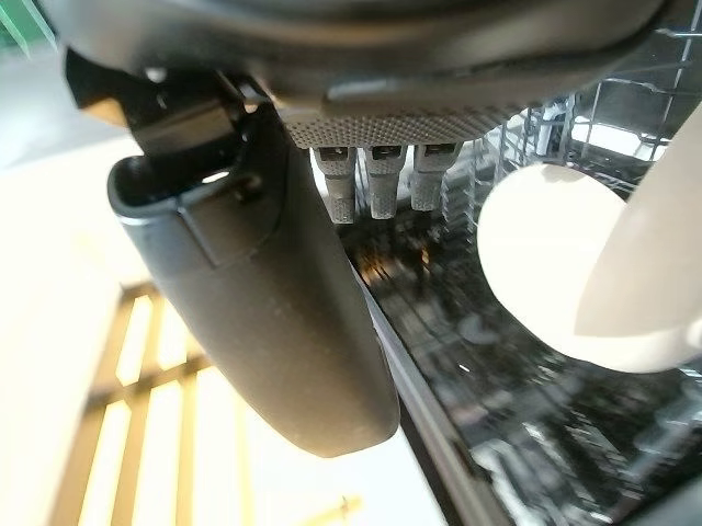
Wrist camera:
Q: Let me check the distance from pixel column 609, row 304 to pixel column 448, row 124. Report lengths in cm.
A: Roughly 18 cm.
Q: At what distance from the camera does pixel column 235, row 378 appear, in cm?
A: I'd say 8 cm.
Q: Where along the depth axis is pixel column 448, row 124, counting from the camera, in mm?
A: Its depth is about 77 mm.
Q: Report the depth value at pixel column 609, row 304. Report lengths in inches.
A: I'd estimate 8 in.
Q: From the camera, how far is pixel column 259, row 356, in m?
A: About 0.07 m.
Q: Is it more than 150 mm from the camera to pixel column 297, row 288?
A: no
